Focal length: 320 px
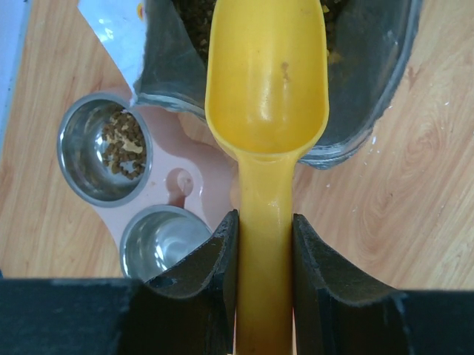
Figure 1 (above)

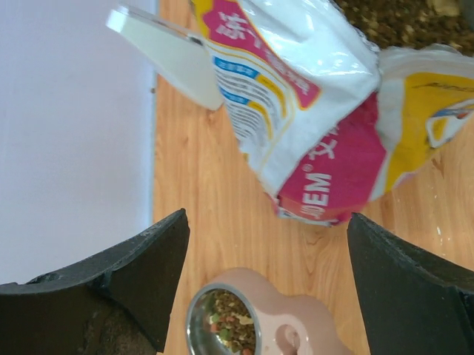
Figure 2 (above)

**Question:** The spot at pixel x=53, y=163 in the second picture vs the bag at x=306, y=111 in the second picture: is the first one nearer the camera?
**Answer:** no

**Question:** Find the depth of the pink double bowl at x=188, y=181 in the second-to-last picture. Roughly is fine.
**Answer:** approximately 37 cm

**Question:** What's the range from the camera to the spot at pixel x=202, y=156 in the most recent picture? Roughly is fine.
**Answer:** approximately 58 cm

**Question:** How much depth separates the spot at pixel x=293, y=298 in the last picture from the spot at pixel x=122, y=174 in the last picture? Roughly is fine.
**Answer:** approximately 21 cm

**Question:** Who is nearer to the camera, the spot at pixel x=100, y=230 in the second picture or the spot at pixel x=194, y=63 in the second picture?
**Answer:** the spot at pixel x=194, y=63 in the second picture

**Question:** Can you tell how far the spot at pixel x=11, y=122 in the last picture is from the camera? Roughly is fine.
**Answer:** approximately 51 cm

